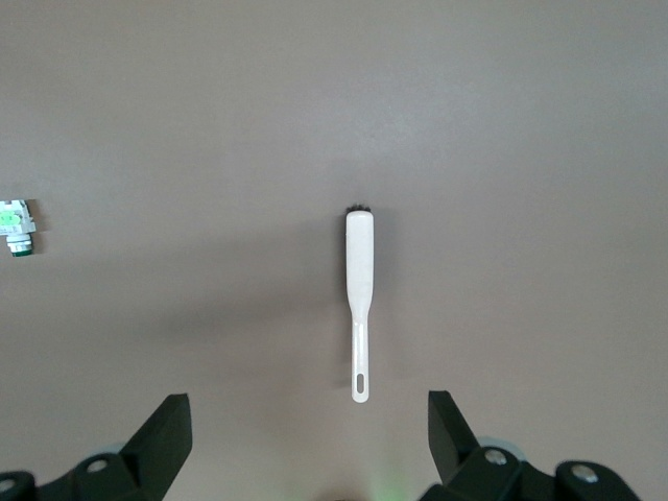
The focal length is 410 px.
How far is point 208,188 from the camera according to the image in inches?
23.69

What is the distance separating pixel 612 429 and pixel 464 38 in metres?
0.690

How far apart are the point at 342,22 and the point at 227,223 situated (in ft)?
1.086

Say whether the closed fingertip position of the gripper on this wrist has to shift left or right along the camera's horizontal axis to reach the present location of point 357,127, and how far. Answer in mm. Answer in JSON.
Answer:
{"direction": "right", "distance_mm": 41}

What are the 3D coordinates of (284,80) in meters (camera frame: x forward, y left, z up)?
(0.570, 0.074, 0.243)

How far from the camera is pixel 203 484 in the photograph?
2.337 ft

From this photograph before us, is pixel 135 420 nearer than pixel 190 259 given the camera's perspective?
No

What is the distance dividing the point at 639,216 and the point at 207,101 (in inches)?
26.44

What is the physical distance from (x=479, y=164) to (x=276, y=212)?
0.311 metres

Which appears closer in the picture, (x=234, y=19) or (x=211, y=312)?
(x=234, y=19)

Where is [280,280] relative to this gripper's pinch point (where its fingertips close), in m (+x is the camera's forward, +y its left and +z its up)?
(0.469, 0.077, 0.016)

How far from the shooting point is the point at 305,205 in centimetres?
60.8

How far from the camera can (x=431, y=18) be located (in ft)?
1.818

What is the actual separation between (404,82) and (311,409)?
537 millimetres

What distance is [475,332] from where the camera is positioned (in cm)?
65.4

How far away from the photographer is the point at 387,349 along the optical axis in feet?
2.163

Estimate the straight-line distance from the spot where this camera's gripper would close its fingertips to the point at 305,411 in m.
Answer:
0.562

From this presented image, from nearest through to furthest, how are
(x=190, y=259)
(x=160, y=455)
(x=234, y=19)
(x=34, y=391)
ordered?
(x=160, y=455) → (x=234, y=19) → (x=190, y=259) → (x=34, y=391)

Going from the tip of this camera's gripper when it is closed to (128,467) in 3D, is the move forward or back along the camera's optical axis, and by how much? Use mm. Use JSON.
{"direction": "back", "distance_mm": 54}

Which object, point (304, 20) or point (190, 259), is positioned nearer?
point (304, 20)

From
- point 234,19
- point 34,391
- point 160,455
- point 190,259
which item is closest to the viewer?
point 160,455

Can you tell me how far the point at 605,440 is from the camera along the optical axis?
2.294 ft

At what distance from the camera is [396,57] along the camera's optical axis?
1.852ft

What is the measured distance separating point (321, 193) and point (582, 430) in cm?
60.7

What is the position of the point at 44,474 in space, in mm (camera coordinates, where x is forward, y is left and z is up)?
(704, 513, -390)

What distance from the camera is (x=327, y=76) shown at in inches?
22.41

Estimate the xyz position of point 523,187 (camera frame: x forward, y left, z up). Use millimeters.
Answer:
(605, -281, 97)
